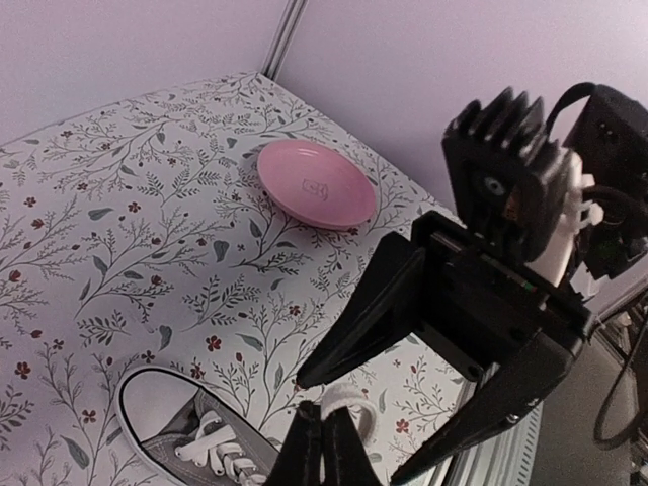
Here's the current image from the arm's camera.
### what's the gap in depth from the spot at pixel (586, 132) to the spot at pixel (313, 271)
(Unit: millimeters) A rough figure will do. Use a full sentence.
Relative to the camera, the spot at pixel (313, 271) is deeper than the spot at pixel (586, 132) by 314 millimetres.

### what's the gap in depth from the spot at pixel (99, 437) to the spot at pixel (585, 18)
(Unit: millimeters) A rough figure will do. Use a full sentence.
Relative to the camera, the spot at pixel (585, 18) is deeper than the spot at pixel (99, 437) by 184 millimetres.

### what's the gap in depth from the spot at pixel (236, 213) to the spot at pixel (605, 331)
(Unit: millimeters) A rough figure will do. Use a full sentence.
Relative to the camera, the spot at pixel (605, 331) is deeper than the spot at pixel (236, 213) by 247 millimetres.

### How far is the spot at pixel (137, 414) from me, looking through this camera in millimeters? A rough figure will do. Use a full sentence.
Seen from the camera, the spot at pixel (137, 414) lies at a depth of 218 millimetres.

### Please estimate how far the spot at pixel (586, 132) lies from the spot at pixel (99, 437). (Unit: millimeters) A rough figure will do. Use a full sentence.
In the real scene, the spot at pixel (586, 132) and the spot at pixel (99, 437) are separated by 399 millimetres, point to point.

